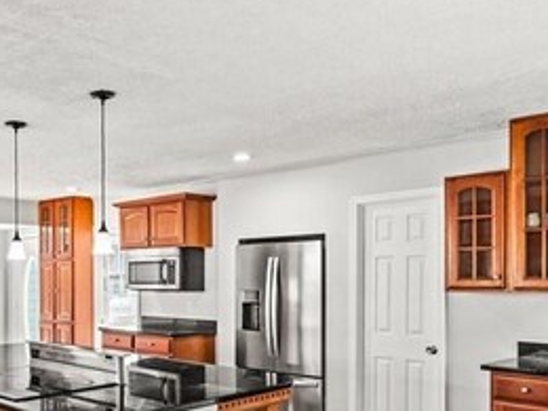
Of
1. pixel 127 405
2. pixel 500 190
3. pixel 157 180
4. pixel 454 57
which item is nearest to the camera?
pixel 127 405

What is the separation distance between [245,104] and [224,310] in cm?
274

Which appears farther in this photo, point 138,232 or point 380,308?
point 138,232

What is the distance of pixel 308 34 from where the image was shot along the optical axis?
8.56ft

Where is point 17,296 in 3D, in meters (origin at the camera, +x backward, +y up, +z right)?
(-8.67, -1.29, -3.68)

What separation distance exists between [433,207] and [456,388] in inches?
50.3

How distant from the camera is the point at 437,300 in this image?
187 inches

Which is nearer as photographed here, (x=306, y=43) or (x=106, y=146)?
(x=306, y=43)

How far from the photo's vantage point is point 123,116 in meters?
3.70

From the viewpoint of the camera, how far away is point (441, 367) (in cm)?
464

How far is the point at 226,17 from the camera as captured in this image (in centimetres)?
239

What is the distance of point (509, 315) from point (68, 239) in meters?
4.38

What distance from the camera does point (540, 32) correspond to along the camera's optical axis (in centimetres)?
276

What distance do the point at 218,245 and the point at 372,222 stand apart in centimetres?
150

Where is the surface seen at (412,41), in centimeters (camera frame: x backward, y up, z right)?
(-276, 63, 51)

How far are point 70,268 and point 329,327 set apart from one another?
3033 millimetres

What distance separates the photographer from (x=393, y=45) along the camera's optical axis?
9.16 ft

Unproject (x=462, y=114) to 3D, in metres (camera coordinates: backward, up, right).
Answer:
(-4.00, 0.49, 1.03)

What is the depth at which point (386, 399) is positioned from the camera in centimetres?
493

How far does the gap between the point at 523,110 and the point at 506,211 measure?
2.29 feet

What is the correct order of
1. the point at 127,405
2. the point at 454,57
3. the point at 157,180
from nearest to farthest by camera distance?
the point at 127,405
the point at 454,57
the point at 157,180

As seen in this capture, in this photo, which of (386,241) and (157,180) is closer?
(386,241)

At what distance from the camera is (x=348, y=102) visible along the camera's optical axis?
3.60 m
